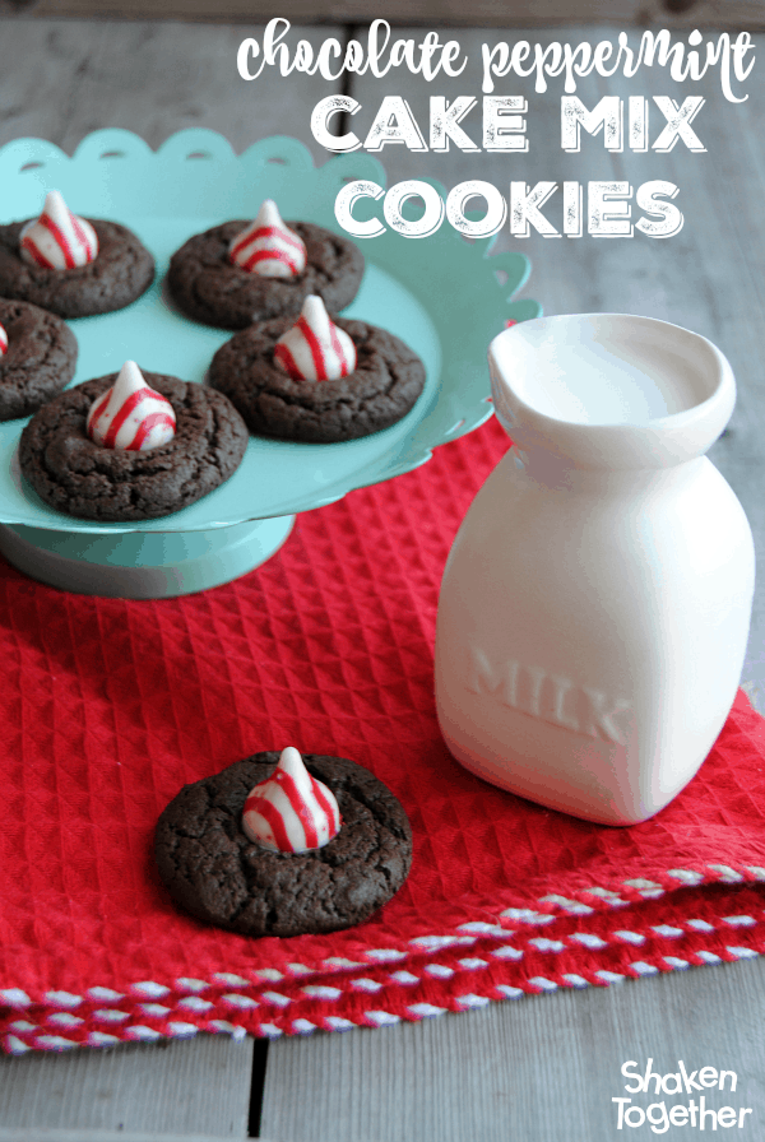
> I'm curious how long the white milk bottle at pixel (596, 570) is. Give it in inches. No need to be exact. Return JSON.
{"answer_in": 5}
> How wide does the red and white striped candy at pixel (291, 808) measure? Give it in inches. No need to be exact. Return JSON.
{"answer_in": 1}
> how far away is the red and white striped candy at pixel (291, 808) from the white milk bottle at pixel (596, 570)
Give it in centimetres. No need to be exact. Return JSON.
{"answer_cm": 9}
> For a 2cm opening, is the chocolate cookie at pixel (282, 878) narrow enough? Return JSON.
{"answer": false}
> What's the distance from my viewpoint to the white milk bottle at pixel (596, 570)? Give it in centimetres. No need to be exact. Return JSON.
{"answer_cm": 42}
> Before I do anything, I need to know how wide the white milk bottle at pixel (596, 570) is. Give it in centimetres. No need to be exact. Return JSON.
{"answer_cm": 7}
